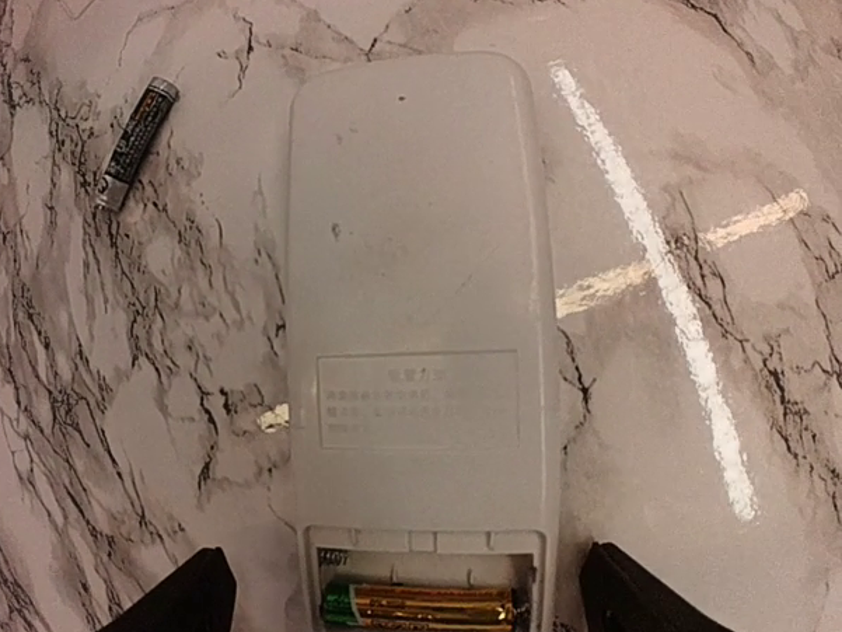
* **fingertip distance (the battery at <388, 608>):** 0.8 cm.
